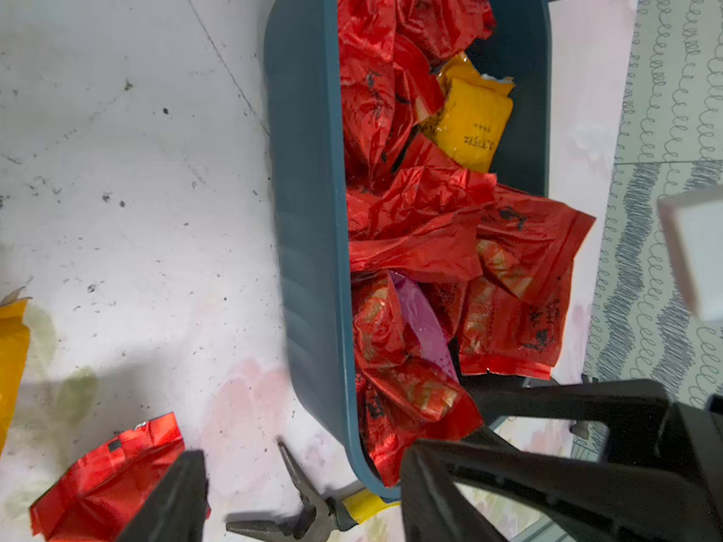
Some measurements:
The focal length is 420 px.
| the storage box at column 303, row 199 vertical misalignment, end effector frame | up: 0.02 m |
